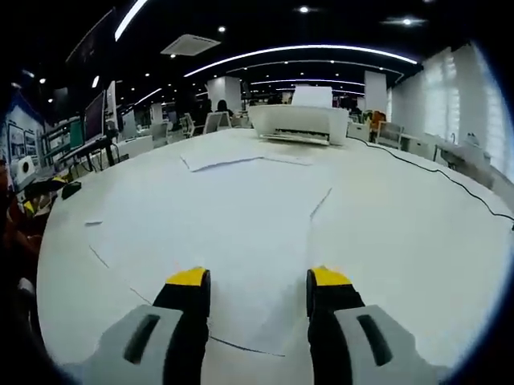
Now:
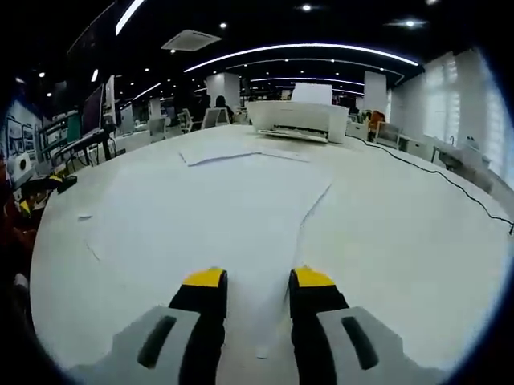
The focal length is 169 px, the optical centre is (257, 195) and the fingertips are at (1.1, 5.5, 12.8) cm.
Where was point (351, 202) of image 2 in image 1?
[353, 204]
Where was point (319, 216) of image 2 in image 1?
[322, 219]
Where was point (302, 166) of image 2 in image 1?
[304, 169]
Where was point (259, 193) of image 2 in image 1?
[262, 198]
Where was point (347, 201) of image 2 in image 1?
[349, 203]
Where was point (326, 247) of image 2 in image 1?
[331, 248]
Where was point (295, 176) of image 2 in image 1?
[298, 180]
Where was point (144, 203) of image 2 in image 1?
[150, 209]
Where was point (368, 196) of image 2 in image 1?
[369, 197]
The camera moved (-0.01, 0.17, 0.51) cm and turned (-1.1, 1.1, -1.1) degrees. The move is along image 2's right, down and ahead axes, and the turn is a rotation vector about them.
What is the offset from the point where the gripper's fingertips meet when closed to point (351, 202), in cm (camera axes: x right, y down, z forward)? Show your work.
In image 1: (353, 204)
Lens distortion: too large to triangulate
Depth by eye ~ 21.0 cm
Right of the camera ~ 13.1 cm
Down from the camera ~ 1.0 cm
From the fingertips = (right, down, depth) - fingertips = (13.1, 1.0, 21.0) - (1.1, 5.5, 12.8) = (12.0, -4.5, 8.2) cm
Is that point where the fingertips would close? no
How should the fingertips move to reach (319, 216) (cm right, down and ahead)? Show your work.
In image 1: (322, 219)
Lens distortion: small
Without the rotation = (322, 219) rotated by (1.1, -1.1, 1.1) degrees = (318, 217)
Shift in x = 318 - 319 = -1 px, too small to triangulate
Depth by eye ~ 18.5 cm
Right of the camera ~ 7.1 cm
Down from the camera ~ 2.5 cm
From the fingertips = (right, down, depth) - fingertips = (7.1, 2.5, 18.5) - (1.1, 5.5, 12.8) = (6.0, -3.0, 5.7) cm
Is that point where the fingertips would close? no
